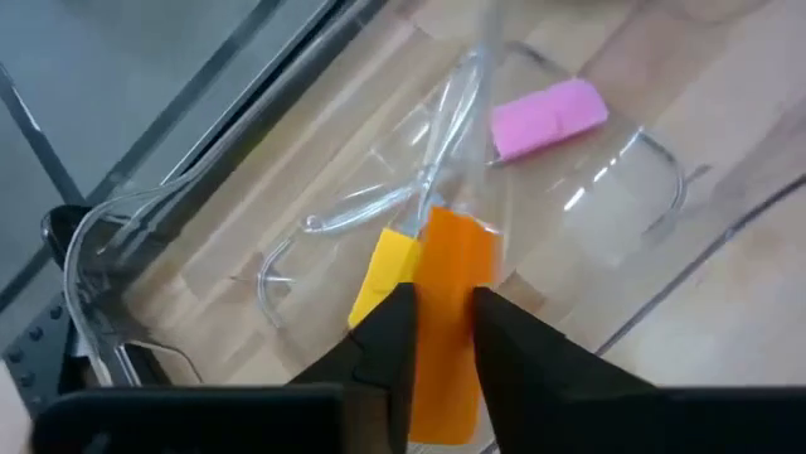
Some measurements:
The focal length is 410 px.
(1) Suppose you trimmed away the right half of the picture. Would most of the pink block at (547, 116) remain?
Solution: no
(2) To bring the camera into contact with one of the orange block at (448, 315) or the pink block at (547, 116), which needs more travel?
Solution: the pink block
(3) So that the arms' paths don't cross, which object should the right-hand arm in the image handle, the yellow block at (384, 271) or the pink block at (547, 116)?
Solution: the pink block
